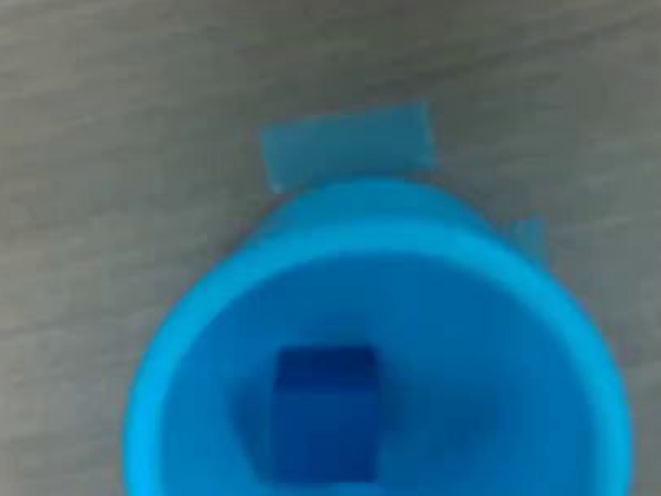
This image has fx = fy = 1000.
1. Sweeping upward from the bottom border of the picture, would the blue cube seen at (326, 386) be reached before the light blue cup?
no
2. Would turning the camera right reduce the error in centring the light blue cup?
yes
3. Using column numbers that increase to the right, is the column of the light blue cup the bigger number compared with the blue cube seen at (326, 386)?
yes
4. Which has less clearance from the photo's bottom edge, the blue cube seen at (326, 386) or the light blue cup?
the light blue cup
